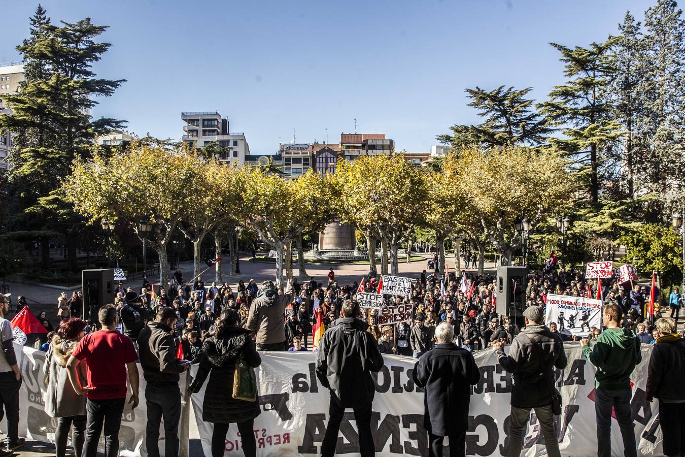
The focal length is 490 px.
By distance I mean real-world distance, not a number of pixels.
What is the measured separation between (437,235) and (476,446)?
119ft

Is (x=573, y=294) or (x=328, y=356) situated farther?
(x=573, y=294)

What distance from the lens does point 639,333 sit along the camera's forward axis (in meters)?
9.77

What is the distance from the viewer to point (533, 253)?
3391 centimetres

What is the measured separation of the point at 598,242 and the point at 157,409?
109 ft

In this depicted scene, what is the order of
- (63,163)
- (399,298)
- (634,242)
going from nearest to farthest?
(399,298), (634,242), (63,163)

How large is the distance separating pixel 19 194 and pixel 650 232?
38.4 m

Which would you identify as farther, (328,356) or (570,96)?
(570,96)

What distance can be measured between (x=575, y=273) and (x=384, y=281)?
1475 cm

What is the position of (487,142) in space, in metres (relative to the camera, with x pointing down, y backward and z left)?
(-7.14, -40.56, -12.08)

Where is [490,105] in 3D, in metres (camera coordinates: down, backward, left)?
(-9.94, -39.59, -11.99)

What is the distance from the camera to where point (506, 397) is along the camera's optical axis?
5.74 m

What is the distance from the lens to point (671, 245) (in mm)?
24672

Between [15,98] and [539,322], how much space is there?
35.3 m

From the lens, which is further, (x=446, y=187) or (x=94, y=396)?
(x=446, y=187)

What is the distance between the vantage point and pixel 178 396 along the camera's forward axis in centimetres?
508

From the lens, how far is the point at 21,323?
391 inches

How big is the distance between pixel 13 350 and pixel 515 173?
86.2 ft

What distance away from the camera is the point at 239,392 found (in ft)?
15.5

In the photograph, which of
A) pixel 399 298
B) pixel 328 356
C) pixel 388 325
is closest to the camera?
pixel 328 356

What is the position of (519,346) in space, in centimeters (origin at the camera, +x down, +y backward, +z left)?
(115, -478, -173)

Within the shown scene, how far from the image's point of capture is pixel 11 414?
5.86 meters

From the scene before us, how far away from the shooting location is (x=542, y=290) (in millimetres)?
18859
